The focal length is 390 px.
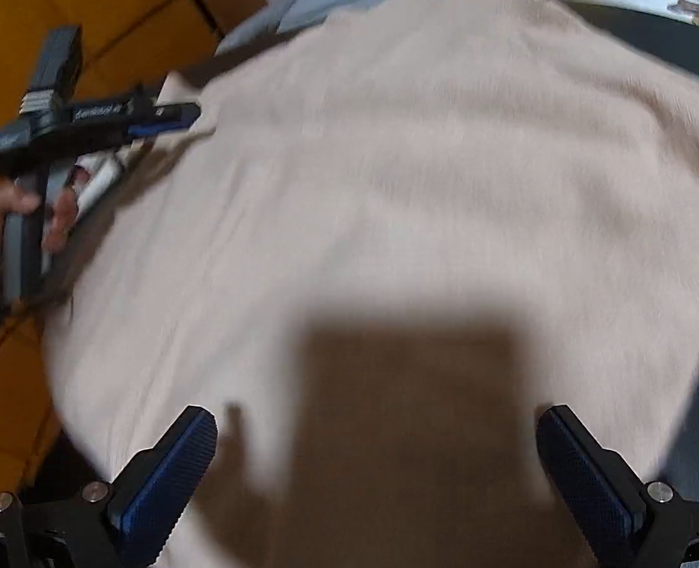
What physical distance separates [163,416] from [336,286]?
11.2 cm

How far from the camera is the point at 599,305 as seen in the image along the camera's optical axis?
0.125 meters

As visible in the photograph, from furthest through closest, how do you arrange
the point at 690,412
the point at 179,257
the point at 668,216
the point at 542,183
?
1. the point at 179,257
2. the point at 542,183
3. the point at 668,216
4. the point at 690,412

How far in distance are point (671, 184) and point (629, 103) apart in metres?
0.074

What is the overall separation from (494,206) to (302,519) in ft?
0.515

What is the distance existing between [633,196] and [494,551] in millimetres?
161

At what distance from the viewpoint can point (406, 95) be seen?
23.8 cm

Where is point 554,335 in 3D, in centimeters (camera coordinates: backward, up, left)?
(-12.7, -1.9, -7.5)

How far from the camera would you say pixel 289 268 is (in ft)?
0.637

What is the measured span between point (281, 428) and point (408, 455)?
54 mm

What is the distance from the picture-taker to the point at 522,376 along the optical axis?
12.3 centimetres

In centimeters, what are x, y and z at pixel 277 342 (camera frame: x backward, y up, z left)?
(-17.2, -2.6, 3.3)

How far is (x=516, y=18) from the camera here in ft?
0.833

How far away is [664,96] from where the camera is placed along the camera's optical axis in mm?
161

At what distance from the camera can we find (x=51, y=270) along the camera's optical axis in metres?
0.369

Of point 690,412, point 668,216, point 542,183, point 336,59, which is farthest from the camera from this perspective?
point 336,59

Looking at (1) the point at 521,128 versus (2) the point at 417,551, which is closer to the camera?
(2) the point at 417,551

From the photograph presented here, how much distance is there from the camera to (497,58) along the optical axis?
0.232m

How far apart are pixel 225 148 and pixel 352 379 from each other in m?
0.236

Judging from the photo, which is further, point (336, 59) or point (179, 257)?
point (336, 59)

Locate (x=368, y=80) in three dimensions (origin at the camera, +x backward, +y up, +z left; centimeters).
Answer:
(-26.7, 15.6, -1.3)

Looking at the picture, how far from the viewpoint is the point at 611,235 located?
137mm
